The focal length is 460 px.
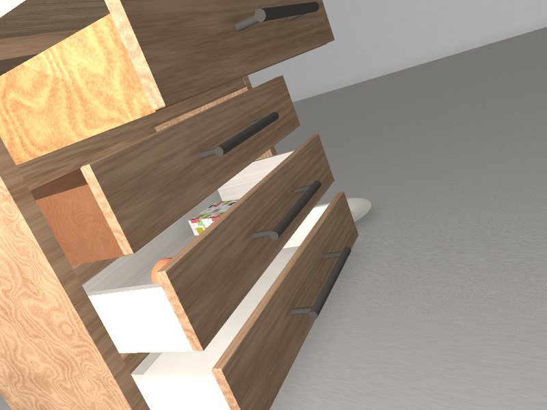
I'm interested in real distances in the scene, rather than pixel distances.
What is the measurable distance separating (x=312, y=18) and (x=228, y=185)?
343 millimetres

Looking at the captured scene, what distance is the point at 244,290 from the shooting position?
0.483 metres

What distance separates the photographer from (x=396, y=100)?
201.8 centimetres

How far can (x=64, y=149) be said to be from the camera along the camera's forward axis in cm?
43.9

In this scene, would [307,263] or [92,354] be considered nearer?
[92,354]

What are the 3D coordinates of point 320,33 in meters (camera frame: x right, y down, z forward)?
(0.064, -0.232, 0.618)

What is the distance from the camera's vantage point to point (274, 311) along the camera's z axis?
508 millimetres

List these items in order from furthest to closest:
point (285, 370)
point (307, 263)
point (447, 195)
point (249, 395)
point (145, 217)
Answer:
point (447, 195), point (307, 263), point (285, 370), point (249, 395), point (145, 217)

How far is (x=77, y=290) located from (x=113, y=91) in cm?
19.7

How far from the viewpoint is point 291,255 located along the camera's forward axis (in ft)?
2.643

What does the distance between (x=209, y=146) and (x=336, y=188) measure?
2.186 ft

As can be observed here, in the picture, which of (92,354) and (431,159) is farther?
(431,159)

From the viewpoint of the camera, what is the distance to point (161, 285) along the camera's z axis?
0.398 meters

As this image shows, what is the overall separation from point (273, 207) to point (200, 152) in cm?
12.2

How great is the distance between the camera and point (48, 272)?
16.19 inches

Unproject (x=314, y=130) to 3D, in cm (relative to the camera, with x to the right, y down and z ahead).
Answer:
(18.5, -34.0, 206.8)

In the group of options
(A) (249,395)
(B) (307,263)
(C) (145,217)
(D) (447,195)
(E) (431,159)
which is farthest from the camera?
(E) (431,159)

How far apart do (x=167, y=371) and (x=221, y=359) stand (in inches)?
8.18

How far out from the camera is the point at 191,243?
0.434 meters

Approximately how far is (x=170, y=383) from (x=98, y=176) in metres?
0.220

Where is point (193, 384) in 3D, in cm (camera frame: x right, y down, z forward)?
(-7.7, 17.4, 44.2)

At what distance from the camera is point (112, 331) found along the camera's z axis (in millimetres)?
459
